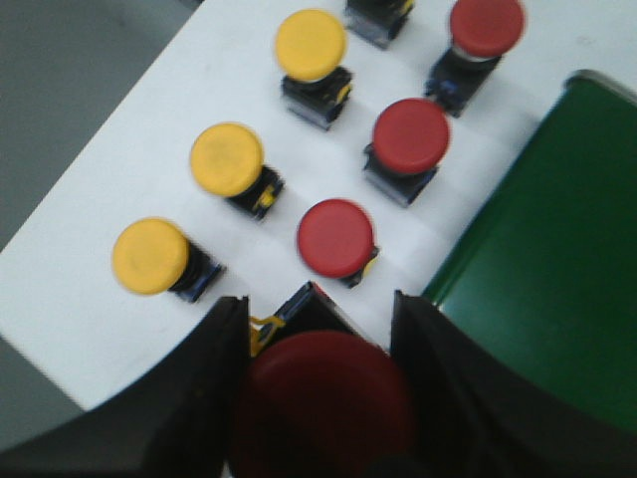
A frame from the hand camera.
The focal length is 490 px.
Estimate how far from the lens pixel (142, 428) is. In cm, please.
Approximately 6.6 centimeters
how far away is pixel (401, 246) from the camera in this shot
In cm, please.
Approximately 30.4 centimeters
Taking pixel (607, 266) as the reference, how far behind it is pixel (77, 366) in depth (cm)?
Approximately 8.3 centimeters
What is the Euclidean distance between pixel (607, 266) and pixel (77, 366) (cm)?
Approximately 30.4 centimeters
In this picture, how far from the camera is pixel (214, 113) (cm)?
Approximately 33.3 centimeters
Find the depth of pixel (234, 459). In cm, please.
Approximately 10.0 centimeters
